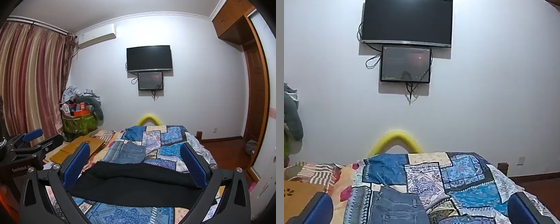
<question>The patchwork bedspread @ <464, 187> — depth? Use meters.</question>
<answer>Maybe 0.89 metres.</answer>
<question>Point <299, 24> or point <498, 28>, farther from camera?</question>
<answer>That's point <498, 28>.</answer>
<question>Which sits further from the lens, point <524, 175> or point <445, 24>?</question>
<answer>The more distant is point <524, 175>.</answer>
